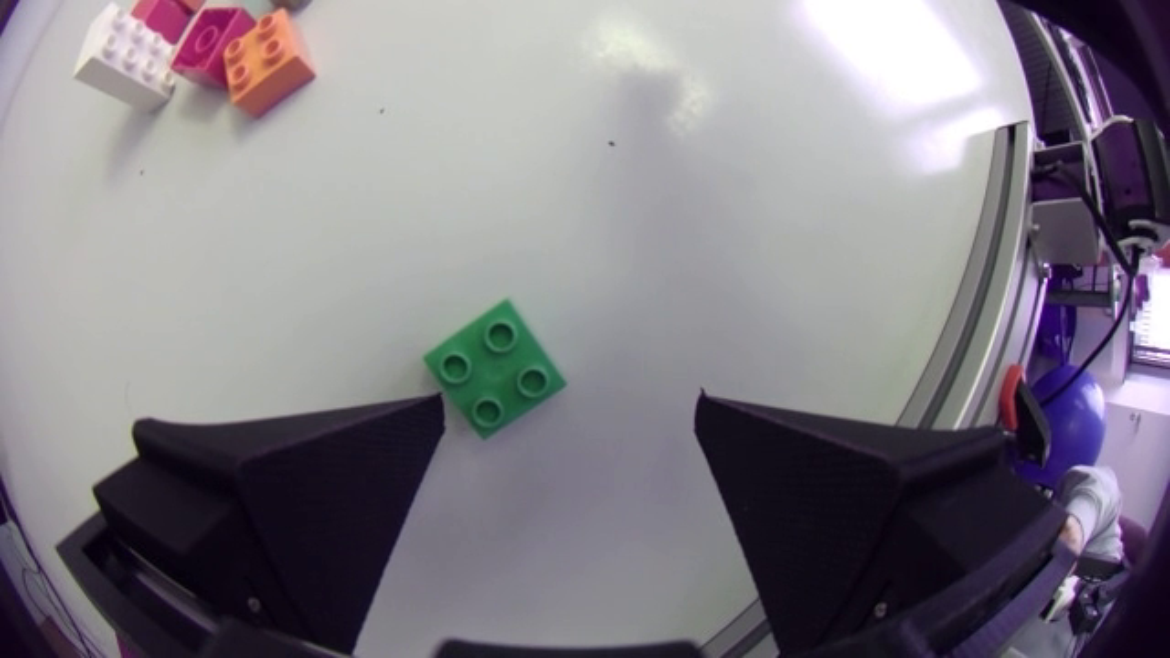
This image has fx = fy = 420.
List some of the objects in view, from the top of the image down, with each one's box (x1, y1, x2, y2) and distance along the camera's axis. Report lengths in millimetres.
1. orange toy brick: [223, 9, 314, 117]; 104 mm
2. green toy brick: [424, 300, 567, 439]; 118 mm

